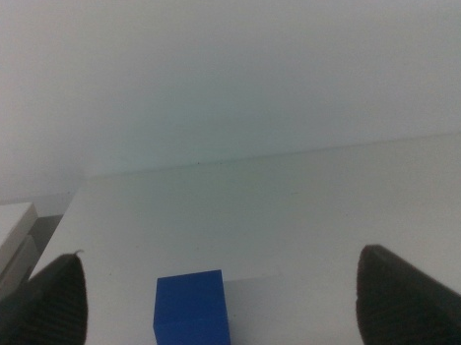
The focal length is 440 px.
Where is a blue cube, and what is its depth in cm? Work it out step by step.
Location: (192, 308)
Opposite edges: (153, 315), (226, 306)
Apparent size = √((226 − 153)² + (315 − 306)²) = 74 px
True size ≈ 5.1 cm
Depth = focal length × true size ÷ apparent size = 440 × 5.1 ÷ 74 = 30.3 cm
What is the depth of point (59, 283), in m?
0.10
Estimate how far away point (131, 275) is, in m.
0.44
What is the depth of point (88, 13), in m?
0.55
